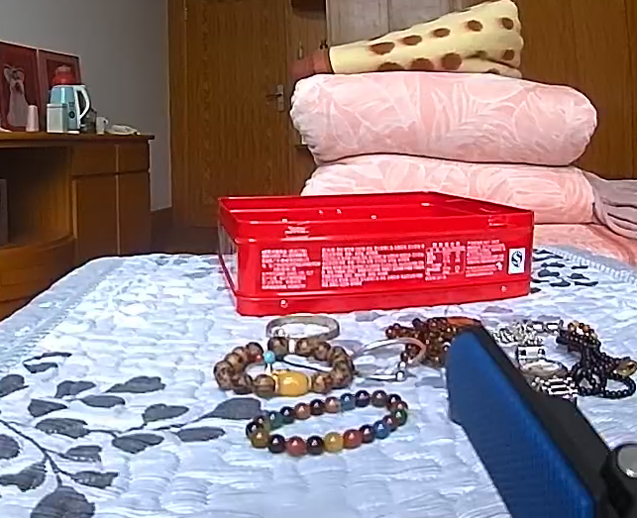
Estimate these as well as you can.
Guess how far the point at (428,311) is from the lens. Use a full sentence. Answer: The camera sees the point at (428,311) at a depth of 457 millimetres.
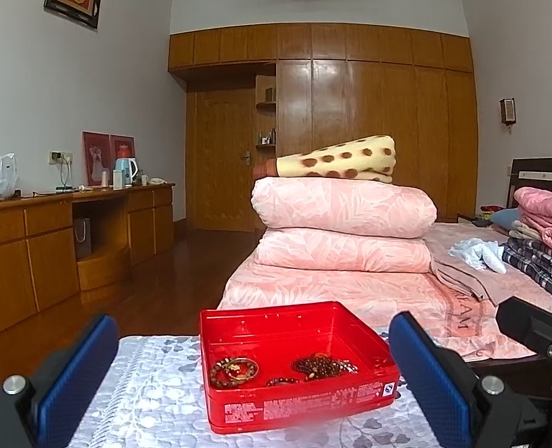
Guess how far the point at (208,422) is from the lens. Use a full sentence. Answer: The camera sees the point at (208,422) at a depth of 344 millimetres.
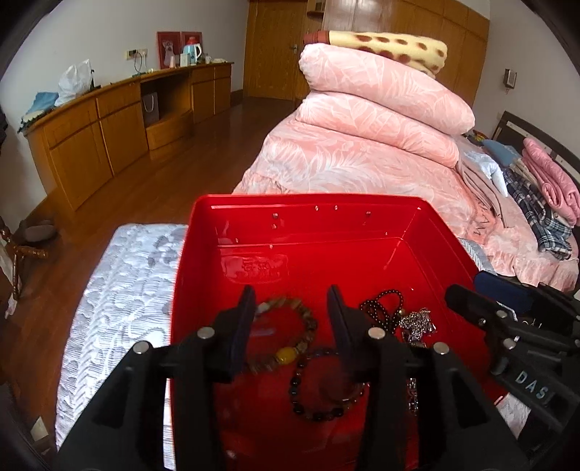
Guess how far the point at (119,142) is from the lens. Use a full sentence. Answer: The camera sees the point at (119,142) at a depth of 1011 millimetres.
